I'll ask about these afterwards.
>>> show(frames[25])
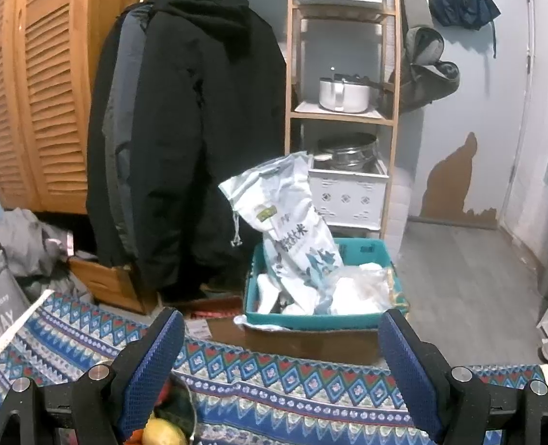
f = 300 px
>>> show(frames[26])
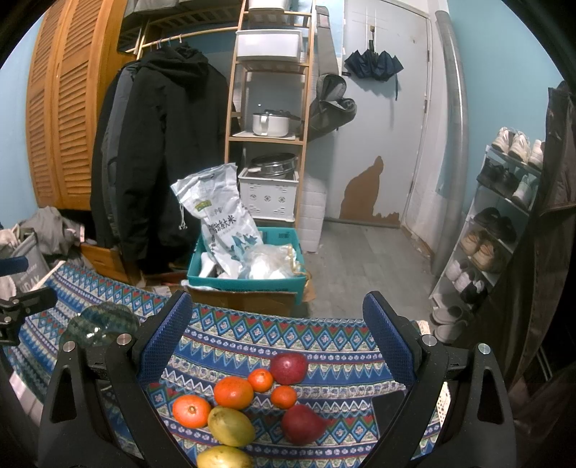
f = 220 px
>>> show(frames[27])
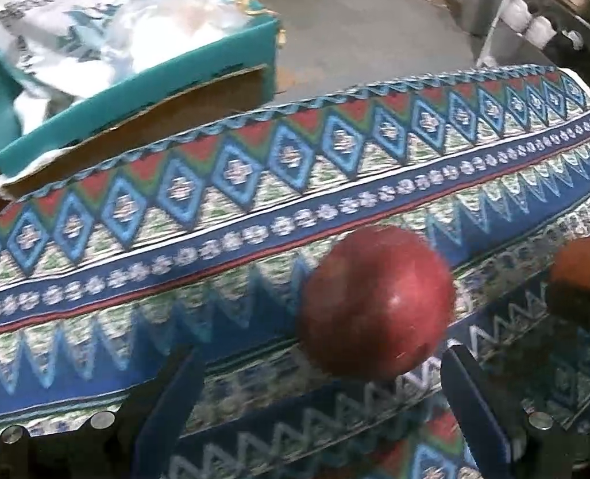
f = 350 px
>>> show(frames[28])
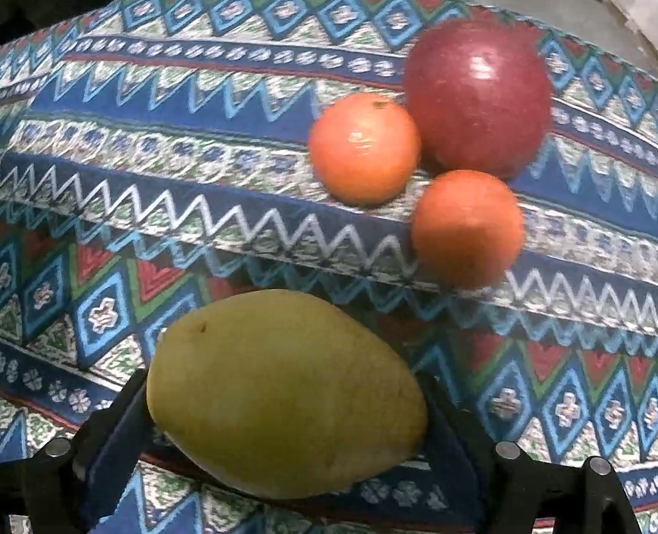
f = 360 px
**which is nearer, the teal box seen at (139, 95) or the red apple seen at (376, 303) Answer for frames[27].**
the red apple

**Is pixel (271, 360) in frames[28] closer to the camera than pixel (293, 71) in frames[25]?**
yes

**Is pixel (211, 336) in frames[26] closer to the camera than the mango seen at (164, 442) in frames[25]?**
no

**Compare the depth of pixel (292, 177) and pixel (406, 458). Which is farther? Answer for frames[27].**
pixel (292, 177)

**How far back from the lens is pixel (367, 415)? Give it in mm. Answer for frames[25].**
about 368mm

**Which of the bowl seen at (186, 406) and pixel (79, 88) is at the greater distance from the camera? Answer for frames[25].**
pixel (79, 88)

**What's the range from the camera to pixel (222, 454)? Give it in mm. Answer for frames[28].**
about 77mm

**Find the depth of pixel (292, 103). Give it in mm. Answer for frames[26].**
about 933mm

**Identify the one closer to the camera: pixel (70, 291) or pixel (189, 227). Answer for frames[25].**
pixel (189, 227)

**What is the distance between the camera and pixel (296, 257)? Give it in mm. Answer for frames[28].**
about 153mm

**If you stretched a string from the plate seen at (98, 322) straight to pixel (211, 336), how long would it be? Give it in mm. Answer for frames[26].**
about 308mm

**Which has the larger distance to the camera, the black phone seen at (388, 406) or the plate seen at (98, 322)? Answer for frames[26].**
the plate

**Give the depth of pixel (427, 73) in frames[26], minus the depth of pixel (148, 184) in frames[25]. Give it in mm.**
489mm

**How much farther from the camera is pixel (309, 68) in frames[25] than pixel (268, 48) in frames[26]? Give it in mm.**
386mm

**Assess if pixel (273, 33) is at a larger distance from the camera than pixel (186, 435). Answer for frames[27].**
yes

